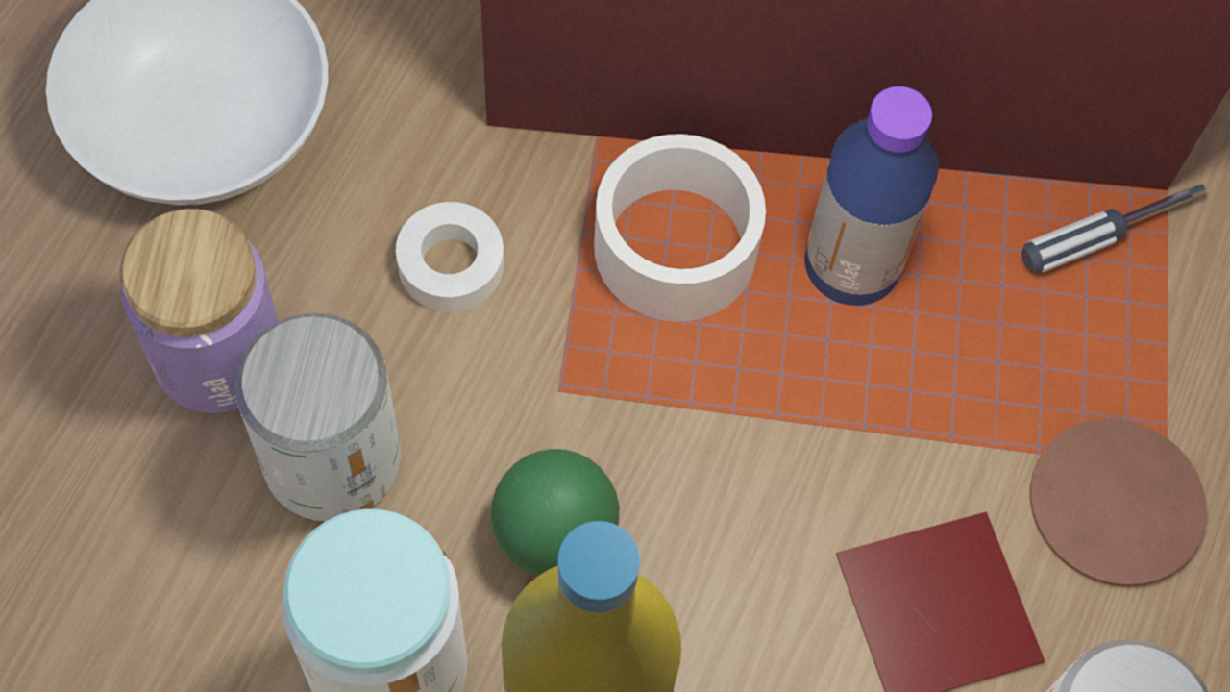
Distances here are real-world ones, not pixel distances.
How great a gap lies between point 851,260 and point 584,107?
181mm

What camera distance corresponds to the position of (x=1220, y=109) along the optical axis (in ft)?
3.781

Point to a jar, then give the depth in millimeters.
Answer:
(195, 304), 953 millimeters

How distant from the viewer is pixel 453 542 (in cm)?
102.3

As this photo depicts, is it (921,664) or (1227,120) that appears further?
(1227,120)

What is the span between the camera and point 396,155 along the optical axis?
44.07 inches

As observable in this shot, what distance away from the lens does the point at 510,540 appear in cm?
97.4

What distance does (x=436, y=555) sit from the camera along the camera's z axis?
2.857ft

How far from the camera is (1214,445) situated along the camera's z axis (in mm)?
1061

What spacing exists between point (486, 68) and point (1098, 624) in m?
0.448

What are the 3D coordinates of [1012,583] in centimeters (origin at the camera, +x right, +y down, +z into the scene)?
(21.1, 12.6, 102.1)

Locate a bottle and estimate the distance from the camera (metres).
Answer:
(592,622), 0.728 metres

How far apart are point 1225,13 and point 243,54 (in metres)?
0.551

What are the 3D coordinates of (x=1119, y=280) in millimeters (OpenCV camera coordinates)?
(289, -38, 1101)

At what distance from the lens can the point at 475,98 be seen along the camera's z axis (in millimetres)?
1137

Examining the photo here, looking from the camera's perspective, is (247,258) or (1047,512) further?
(1047,512)

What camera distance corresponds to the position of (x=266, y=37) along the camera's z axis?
112.8 centimetres

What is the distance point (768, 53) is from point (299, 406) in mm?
316

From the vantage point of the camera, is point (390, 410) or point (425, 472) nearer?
point (390, 410)
